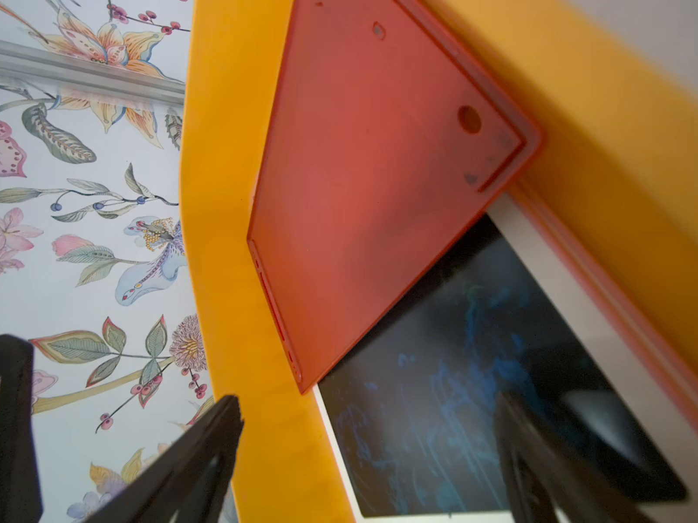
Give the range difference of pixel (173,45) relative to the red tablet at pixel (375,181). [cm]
38 centimetres
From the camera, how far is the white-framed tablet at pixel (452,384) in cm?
12 centimetres
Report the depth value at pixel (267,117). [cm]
23 centimetres
